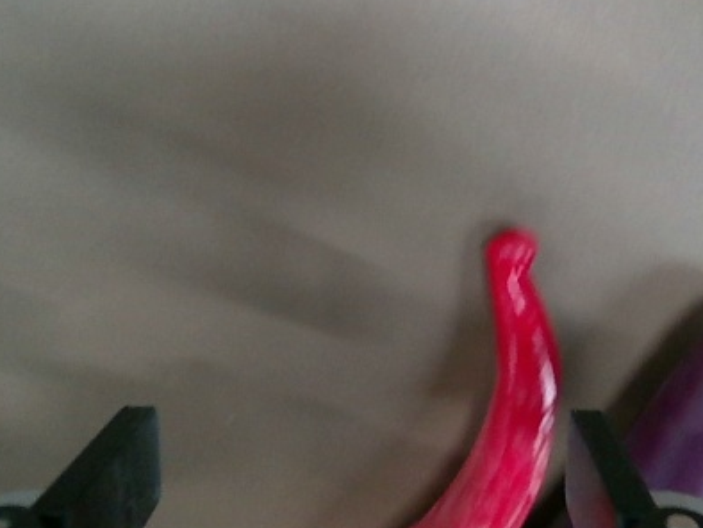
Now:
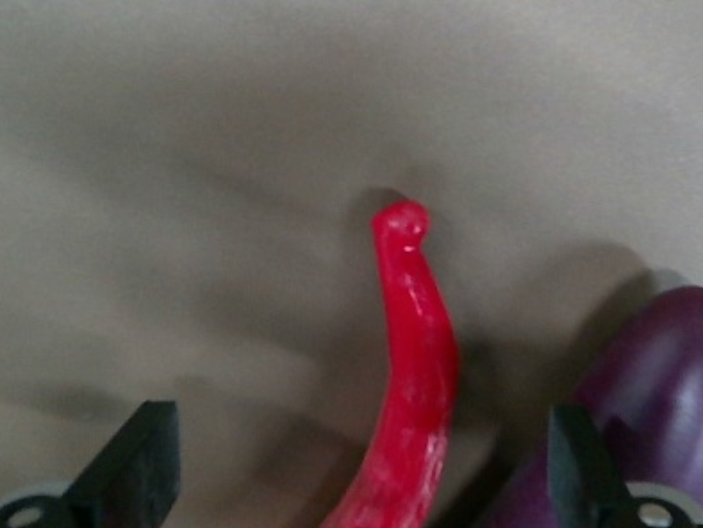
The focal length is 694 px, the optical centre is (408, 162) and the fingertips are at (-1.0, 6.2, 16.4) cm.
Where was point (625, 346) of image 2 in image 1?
[701, 361]
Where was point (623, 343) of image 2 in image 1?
[700, 358]
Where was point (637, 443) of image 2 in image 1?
out of view
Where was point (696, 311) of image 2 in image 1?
out of view
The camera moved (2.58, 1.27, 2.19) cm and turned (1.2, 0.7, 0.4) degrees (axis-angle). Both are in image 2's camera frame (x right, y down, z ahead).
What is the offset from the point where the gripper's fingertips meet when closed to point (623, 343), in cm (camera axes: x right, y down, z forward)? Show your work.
In image 1: (700, 358)
Lens distortion: small
Corrected for the turn = (700, 358) rotated by (-1.2, -0.7, -0.4) degrees = (693, 371)
Parallax in x = 693 - 623 = 70 px
Pixels from centre = 693 - 408 = 285 px
Depth = (focal length × move right - pixels from centre × move ahead) / parallax = (694 × 2.58 - 285 × 2.19) / 70 = (1790.52 - 624.15) / 70 = 1166.37 / 70 = 16.7 cm
Right of the camera = (x - centre x) × depth / focal length = (623 - 408) × 16.7 / 694 = 5.2 cm
Down from the camera = (y - centre y) × depth / focal length = (343 - 162) × 16.7 / 694 = 4.4 cm
Offset = (right, down, depth) - fingertips = (5.2, 4.4, 16.7) - (-1.0, 6.2, 16.4) = (6.2, -1.8, 0.3) cm
Would the fingertips close on that exact spot? no
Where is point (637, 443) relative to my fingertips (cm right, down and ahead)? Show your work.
In image 1: out of view, so can't triangulate
Depth ≈ 14.7 cm
Right of the camera = (x - centre x) × depth / focal length = (637 - 408) × 14.7 / 694 = 4.9 cm
Down from the camera = (y - centre y) × depth / focal length = (443 - 162) × 14.7 / 694 = 6.0 cm
Offset = (right, down, depth) - fingertips = (4.9, 6.0, 14.7) - (-1.0, 6.2, 16.4) = (5.9, -0.2, -1.7) cm
Would the fingertips close on that exact spot? no
